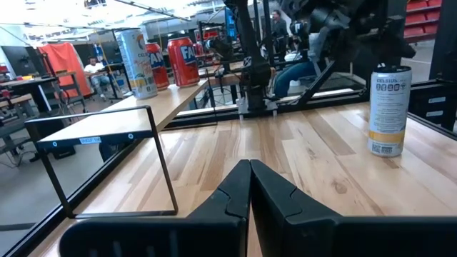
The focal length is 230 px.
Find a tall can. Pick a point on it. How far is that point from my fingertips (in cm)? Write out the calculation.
Where the fingertips would meet: pixel (251, 171), depth ~ 11.0 cm
Tall can: pixel (129, 38), depth ~ 49.5 cm
Ahead = object depth - fingertip depth = 49.5 - 11.0 = 38.5 cm
Right of the fingertips ~ -22.6 cm
Down from the fingertips ~ -21.8 cm
Total distance = sqrt(ahead**2 + right**2 + down**2) = sqrt(38.5**2 + (-22.6)**2 + (-21.8)**2) = 49.7 cm
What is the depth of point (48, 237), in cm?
36.6
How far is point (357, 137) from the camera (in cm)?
51.4
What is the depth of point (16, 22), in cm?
357.7
